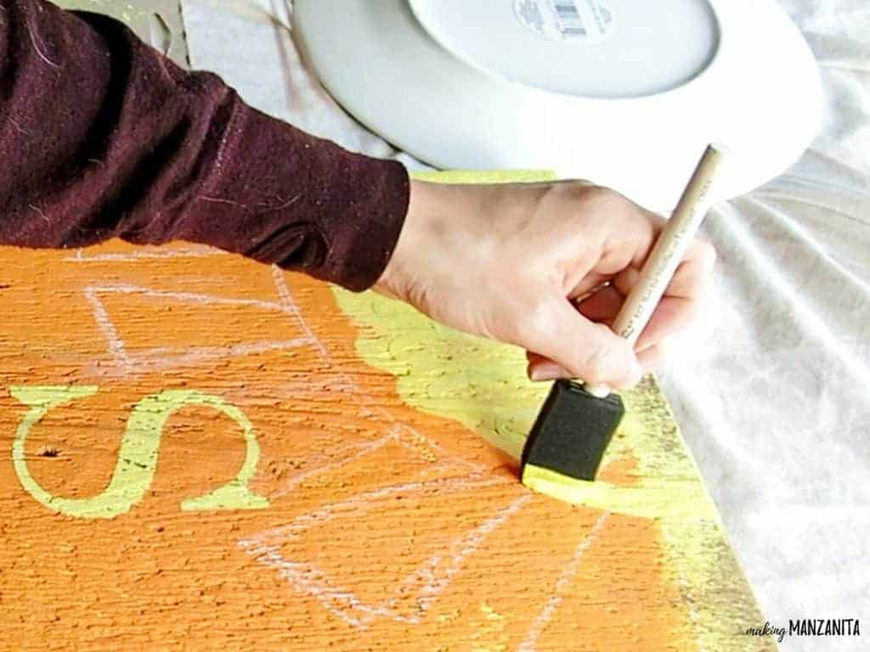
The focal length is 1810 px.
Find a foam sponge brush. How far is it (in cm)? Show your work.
Position in the image: (595, 406)
Edges: (540, 490), (720, 148)
Span in pixels = √((720 - 540)² + (490 - 148)²) = 386 px
True span ≈ 14.9 cm
Distance = focal length × true span / span in pixels = 1810 × 14.9 / 386 = 69.9 cm
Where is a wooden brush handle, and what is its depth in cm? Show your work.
Position in the image: (667, 252)
Edges: (594, 395), (720, 146)
Span in pixels = √((720 - 594)² + (395 - 146)²) = 279 px
True span ≈ 10.3 cm
Distance = focal length × true span / span in pixels = 1810 × 10.3 / 279 = 66.8 cm
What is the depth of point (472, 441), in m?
0.727
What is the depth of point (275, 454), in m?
0.706
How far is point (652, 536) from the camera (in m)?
0.707
